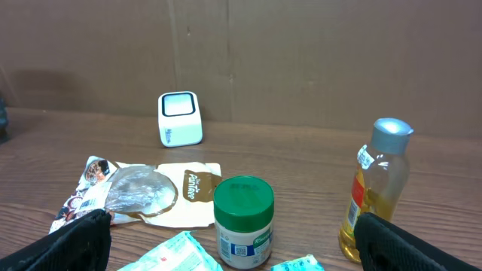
Q: Viewing this image upside down (turned, not mirrored), which side of the green packet @ (179, 254) is the white barcode label @ (365, 159) on, left or right?
A: left
Q: Tap the white barcode label @ (365, 159) on its side farthest from the green packet @ (179, 254). Does it scoot right or left as the camera sees it?
A: left
Q: After applying np.flipud to the image, which would appear lower, the white barcode label @ (365, 159) or the green packet @ (179, 254)?
A: the white barcode label
Q: Pulled directly away from the camera, would the green packet @ (179, 254) lead the way ahead of the white scanner @ (179, 115)?
A: no
